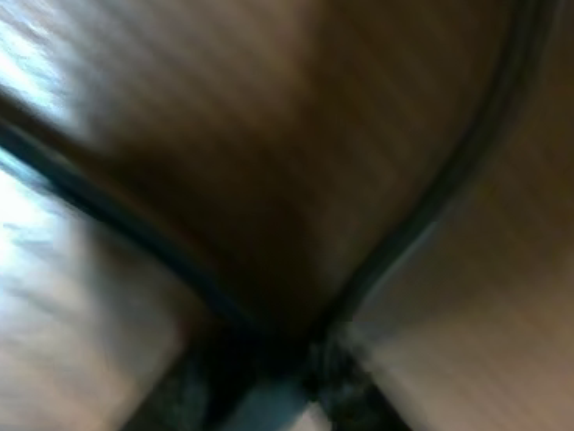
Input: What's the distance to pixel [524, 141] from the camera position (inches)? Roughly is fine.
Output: The depth is 3 inches.
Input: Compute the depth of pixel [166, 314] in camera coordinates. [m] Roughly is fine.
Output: Around 0.09 metres.
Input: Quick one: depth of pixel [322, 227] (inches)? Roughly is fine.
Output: Approximately 3 inches.
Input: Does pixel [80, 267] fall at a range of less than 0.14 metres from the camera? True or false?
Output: True
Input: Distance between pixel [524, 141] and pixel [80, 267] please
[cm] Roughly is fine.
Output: ~8 centimetres
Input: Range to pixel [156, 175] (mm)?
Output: Looks like 76 millimetres.
